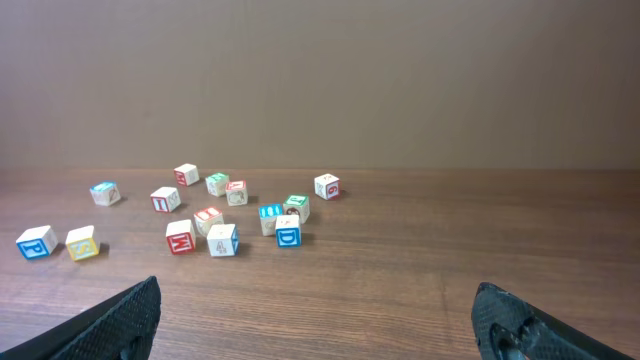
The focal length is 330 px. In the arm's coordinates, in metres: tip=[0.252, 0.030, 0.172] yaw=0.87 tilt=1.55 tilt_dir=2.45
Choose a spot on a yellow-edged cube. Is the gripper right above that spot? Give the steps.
Yellow-edged cube: pixel (83, 246)
Spot straight below the gripper: below the picture
Error right in the picture ≈ -0.318 m
Error up in the picture ≈ 0.265 m
Picture right, in the arm's axes = (cos(yaw), sin(yaw)) = (cos(0.87), sin(0.87)) = (0.645, 0.764)
Picture up, in the arm's axes = (-sin(yaw), cos(yaw)) = (-0.764, 0.645)
Move = error right × picture right + error up × picture up = -0.318 × (0.645, 0.764) + 0.265 × (-0.764, 0.645) = (-0.408, -0.072) m
New position = tip + move = (0.252, 0.030) + (-0.408, -0.072) = (-0.156, -0.042) m
Distance to move = √((-0.408)² + (-0.072)²) = 0.414 m
Lined up (within 0.02 m)? 0.414 ≥ 0.02, so no
